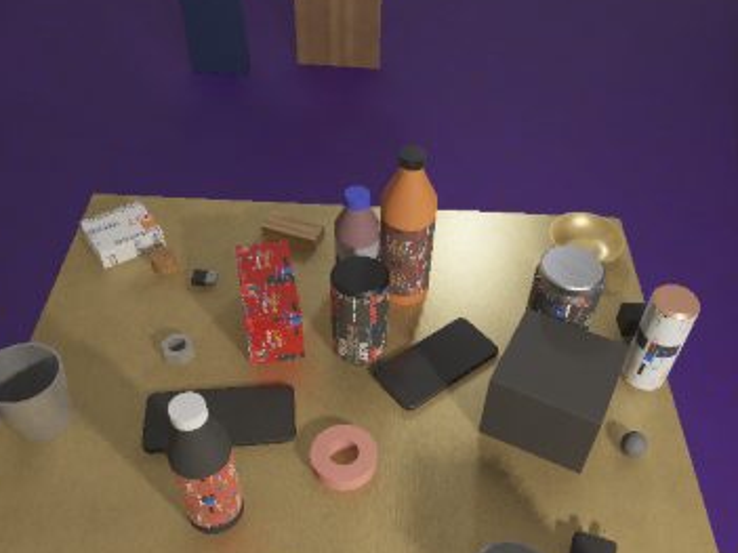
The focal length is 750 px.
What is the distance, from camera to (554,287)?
81.6 centimetres

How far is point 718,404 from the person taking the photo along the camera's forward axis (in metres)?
1.821

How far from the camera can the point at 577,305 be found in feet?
2.685

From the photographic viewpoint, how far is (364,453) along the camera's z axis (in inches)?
30.68

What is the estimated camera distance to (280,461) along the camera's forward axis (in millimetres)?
793

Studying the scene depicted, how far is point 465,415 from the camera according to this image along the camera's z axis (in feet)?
2.750

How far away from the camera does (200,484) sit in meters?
0.667

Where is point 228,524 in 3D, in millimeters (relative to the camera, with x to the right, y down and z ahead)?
(-137, 245, 730)

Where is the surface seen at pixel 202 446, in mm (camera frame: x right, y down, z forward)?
(-141, 147, 643)

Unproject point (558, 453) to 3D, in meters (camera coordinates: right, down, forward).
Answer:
(0.204, 0.191, 0.777)

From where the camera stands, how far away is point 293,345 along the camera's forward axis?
0.877m

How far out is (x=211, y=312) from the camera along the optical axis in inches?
37.29

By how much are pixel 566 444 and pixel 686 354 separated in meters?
1.348
